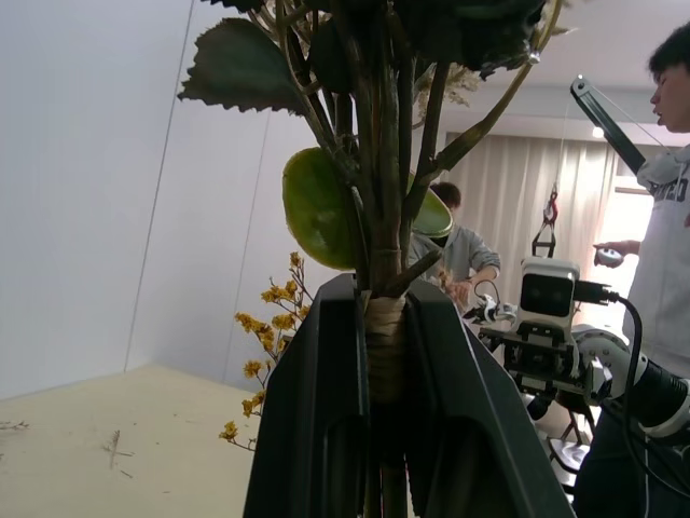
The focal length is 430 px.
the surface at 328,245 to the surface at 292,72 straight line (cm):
3.8
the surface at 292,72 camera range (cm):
9.2
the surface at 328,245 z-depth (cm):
9.5
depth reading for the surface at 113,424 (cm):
56.5
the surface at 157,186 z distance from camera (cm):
81.2
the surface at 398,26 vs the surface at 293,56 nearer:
surface at 398,26
